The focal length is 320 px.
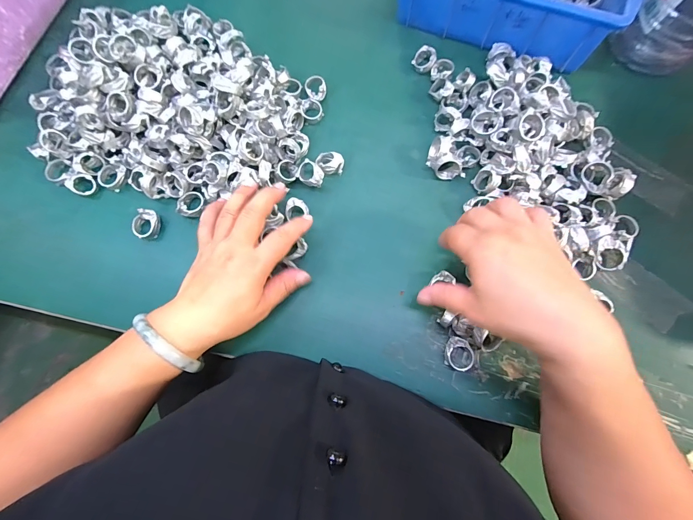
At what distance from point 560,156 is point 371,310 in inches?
9.81

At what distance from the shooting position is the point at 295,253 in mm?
316

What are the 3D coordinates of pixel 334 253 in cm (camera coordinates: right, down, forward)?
(-1.2, -0.7, 32.3)

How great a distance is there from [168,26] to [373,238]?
13.45 inches

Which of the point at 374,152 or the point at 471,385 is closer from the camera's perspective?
the point at 471,385

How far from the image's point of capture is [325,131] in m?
0.364

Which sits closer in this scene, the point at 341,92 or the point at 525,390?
the point at 525,390

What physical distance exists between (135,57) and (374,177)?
0.911 feet

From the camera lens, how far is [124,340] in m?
0.253

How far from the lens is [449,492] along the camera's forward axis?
165mm

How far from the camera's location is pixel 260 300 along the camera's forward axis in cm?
27.7

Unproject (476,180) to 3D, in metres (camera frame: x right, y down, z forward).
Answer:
(0.137, -0.085, 0.338)

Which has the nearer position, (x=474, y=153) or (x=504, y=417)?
(x=504, y=417)

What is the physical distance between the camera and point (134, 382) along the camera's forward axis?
23.9 cm

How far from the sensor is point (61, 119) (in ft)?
1.117

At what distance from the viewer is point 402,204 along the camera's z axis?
13.19 inches

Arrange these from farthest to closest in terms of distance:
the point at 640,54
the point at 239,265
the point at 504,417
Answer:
the point at 640,54
the point at 504,417
the point at 239,265

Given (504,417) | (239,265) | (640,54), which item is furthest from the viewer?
(640,54)

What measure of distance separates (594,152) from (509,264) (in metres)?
0.228

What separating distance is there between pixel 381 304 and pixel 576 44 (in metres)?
0.342

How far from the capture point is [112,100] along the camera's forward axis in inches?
12.83

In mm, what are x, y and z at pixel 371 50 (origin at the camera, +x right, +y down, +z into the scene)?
(31, -257, 392)

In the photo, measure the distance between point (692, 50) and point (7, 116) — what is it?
2.530ft
